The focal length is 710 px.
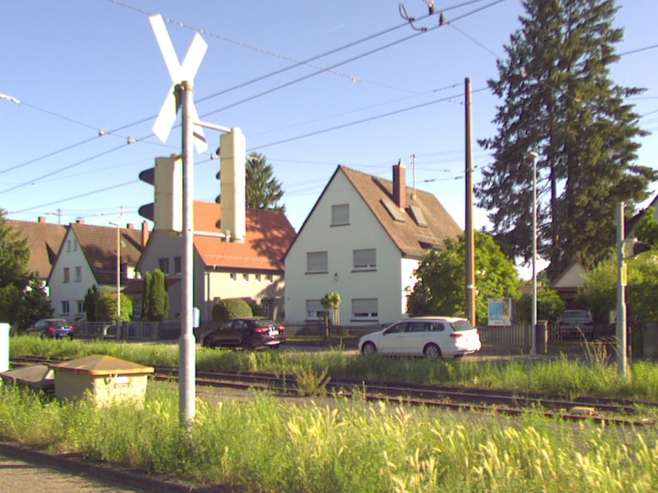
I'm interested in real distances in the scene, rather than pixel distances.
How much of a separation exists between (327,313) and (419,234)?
7185 mm

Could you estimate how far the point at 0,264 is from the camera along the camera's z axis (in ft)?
202

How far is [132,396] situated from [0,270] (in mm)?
58029

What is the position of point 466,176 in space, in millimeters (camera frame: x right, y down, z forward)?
(5391, -2624, 28008)

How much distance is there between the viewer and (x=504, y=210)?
57.5 metres

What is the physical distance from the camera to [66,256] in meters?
62.5

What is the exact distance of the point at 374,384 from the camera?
15.5 metres

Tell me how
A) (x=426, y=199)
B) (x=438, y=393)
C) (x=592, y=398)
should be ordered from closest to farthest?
(x=592, y=398), (x=438, y=393), (x=426, y=199)

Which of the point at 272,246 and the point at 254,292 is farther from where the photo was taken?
the point at 272,246

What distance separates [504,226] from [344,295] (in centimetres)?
2242

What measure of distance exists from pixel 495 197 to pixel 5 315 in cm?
4119

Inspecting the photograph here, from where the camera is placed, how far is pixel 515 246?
59.6 m

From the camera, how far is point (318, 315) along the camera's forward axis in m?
42.2

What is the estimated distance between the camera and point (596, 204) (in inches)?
1990

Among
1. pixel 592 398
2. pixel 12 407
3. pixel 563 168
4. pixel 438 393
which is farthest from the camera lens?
pixel 563 168

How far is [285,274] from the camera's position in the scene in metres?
43.4

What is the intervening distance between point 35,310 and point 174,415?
53774 millimetres

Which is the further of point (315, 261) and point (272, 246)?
point (272, 246)

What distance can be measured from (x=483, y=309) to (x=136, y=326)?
75.5 feet

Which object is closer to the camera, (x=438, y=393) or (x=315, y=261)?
(x=438, y=393)

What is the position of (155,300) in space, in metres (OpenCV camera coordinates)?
(-11.41, 3.51, 47.09)

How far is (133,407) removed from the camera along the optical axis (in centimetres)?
859

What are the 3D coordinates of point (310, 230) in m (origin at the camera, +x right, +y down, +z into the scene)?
(-1.07, -0.88, 42.46)
